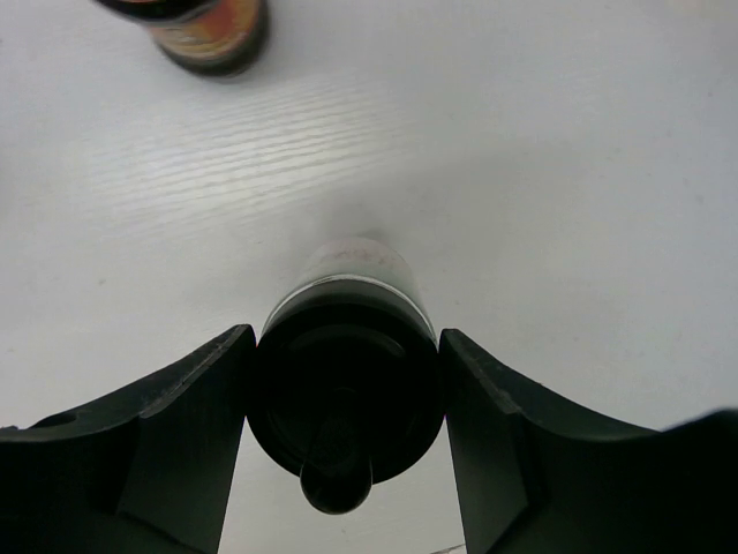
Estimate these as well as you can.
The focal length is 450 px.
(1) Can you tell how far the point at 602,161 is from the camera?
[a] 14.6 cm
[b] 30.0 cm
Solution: b
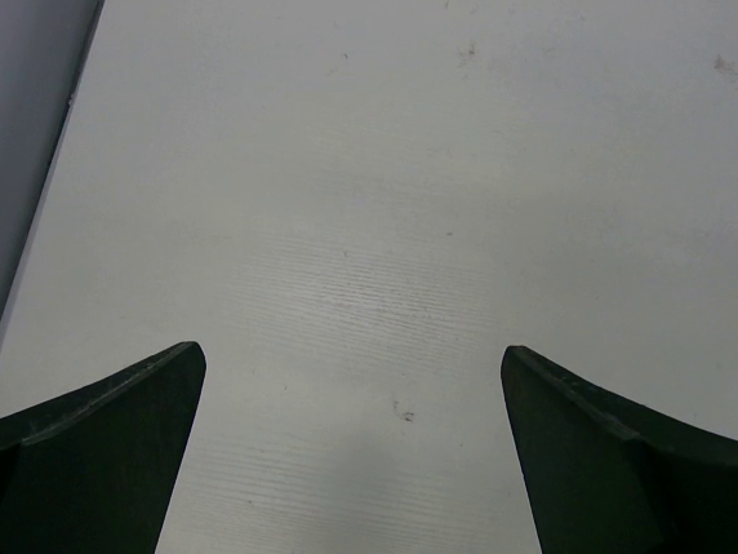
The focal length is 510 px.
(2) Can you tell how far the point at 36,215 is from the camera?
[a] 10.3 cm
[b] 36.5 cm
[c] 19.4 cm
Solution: b
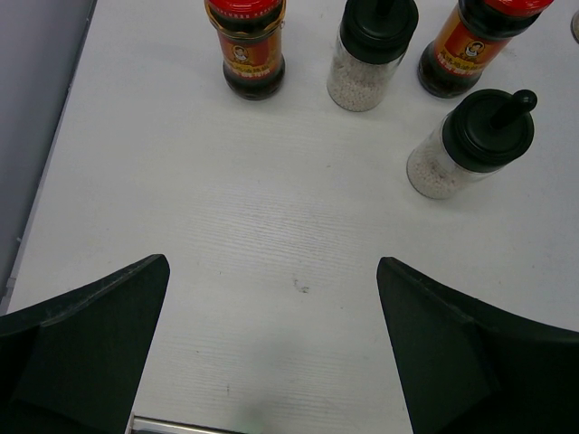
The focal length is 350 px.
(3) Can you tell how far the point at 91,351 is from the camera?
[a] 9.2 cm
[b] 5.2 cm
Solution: a
